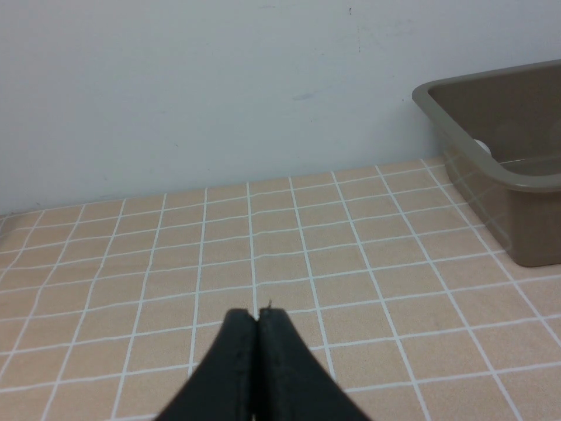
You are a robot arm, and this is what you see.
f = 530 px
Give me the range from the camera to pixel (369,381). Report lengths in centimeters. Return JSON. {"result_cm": 33.5}
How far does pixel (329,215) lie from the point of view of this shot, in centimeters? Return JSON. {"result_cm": 51.5}
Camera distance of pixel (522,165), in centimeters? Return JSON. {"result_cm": 55.9}
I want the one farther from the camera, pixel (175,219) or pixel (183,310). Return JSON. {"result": "pixel (175,219)"}
